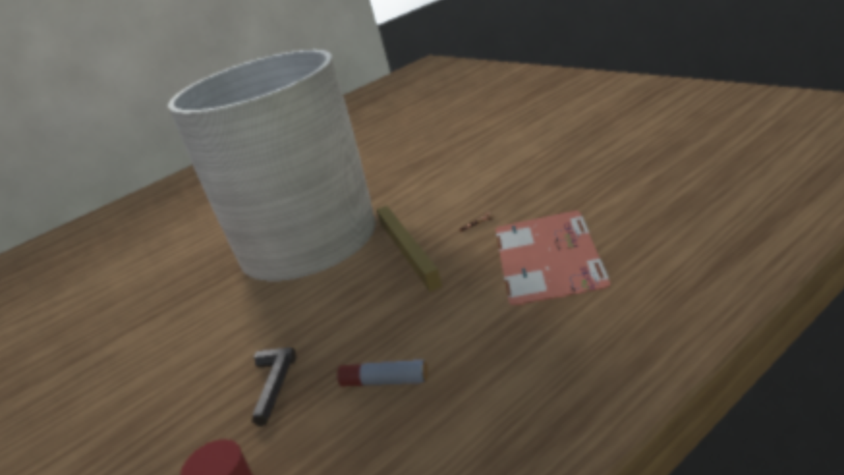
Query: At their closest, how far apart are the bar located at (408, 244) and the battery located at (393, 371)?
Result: 68 mm
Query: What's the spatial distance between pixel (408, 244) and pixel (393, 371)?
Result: 113 mm
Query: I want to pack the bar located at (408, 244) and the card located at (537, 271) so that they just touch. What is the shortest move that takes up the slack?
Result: 36 mm
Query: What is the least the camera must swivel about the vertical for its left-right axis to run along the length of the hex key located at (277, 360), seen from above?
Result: 84 deg
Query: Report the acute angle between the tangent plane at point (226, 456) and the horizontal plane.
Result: 1 deg
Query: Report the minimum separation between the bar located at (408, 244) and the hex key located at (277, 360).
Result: 83 mm
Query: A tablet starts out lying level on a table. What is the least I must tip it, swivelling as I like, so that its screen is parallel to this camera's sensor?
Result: 61 deg
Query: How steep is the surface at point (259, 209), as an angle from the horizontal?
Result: 88 deg
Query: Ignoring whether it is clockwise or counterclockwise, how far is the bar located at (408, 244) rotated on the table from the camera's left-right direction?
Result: 70 deg
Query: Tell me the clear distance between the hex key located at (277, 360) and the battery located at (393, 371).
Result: 31 mm
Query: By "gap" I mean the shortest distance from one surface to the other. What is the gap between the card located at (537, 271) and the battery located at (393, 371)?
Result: 62 mm
